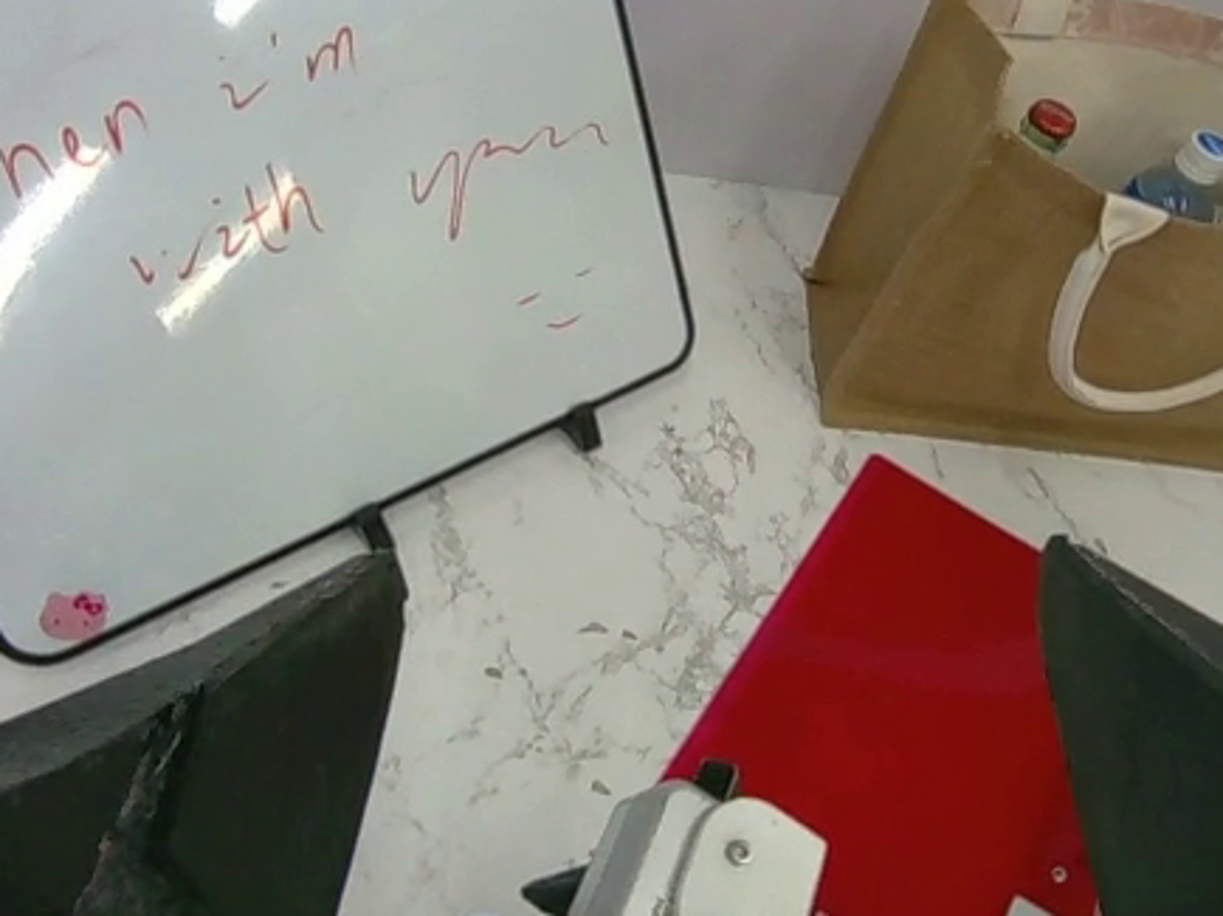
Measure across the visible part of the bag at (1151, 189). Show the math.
Actual size: about 30.4 cm
Edges: (1121, 455), (1172, 10)
Apparent size = sqrt((1172 - 1121)^2 + (455 - 10)^2) = 448 px
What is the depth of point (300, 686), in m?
0.114
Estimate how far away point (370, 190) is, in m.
0.570
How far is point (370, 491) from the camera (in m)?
0.609
